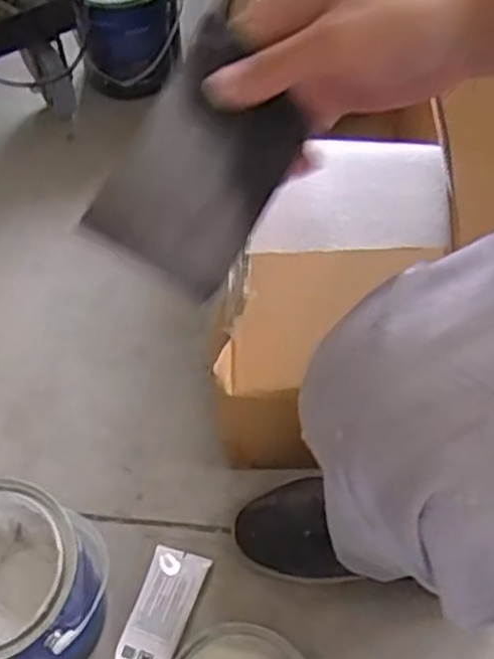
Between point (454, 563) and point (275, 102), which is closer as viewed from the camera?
point (454, 563)

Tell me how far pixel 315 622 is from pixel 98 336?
417mm

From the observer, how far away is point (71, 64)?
3.494ft

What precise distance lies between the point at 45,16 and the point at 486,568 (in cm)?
93.5

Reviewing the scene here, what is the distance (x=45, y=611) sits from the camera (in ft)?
1.910

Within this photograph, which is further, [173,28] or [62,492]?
[173,28]

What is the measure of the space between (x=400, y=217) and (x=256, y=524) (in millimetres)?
329

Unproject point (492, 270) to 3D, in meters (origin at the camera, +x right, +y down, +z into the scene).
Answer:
(0.103, -0.025, 0.330)

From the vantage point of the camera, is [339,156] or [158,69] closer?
[339,156]

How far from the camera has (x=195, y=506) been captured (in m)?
0.782

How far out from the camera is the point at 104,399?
85.5cm

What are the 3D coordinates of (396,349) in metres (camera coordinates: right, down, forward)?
(0.060, 0.008, 0.311)

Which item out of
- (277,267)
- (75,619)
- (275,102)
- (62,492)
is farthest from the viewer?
(62,492)

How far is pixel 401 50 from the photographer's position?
0.370 meters

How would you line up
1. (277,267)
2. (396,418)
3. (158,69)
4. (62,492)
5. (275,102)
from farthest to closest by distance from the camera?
(158,69) → (62,492) → (277,267) → (275,102) → (396,418)

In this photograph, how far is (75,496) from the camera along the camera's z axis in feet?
2.564

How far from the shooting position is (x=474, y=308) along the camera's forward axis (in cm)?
30.5

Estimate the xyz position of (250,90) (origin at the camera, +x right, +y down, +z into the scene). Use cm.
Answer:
(0.1, -11.2, 36.7)

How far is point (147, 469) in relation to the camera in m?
0.797

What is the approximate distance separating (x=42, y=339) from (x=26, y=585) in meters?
0.336

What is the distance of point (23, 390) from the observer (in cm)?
83.7

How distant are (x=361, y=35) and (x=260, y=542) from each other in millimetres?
508

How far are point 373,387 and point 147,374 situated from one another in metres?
0.598
